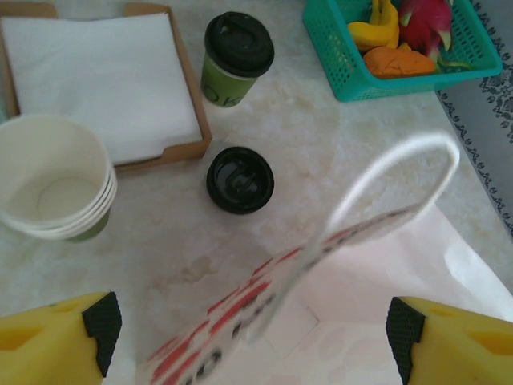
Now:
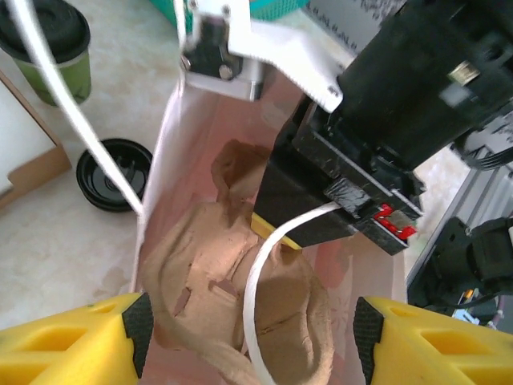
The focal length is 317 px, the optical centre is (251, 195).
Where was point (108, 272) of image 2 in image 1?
[199, 257]
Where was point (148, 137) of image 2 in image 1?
[271, 156]
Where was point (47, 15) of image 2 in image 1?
[250, 37]
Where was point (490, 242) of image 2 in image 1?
out of view
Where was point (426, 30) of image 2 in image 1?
out of view
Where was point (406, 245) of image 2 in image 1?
moved
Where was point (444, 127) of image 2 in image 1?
moved
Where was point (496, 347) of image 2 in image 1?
on the gripper
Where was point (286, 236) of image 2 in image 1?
hidden
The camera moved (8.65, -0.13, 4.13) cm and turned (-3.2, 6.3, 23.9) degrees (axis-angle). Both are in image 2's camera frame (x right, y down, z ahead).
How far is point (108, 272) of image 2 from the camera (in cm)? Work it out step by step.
Match in image 1: (199, 257)
Lens distortion: small
Without the rotation = (199, 257) rotated by (3.2, -6.3, -23.9) degrees = (191, 263)
Shift in x = 191 - 108 = 83 px
Pixels from centre = 191 - 251 = -60 px
Depth = (focal length * move right - pixels from centre * move ahead) / shift = (317 * 8.65 - (-60) * 4.13) / 83 = (2742.05 - (-247.8)) / 83 = 2989.85 / 83 = 36.0 cm
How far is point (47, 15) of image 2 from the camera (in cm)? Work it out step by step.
Match in image 1: (250, 37)
Lens distortion: small
Without the rotation = (250, 37) rotated by (3.2, -6.3, -23.9) degrees = (144, 34)
Shift in x = 144 - 47 = 97 px
Pixels from centre = 144 - 251 = -107 px
Depth = (focal length * move right - pixels from centre * move ahead) / shift = (317 * 8.65 - (-107) * 4.13) / 97 = (2742.05 - (-441.91)) / 97 = 3183.96 / 97 = 32.8 cm
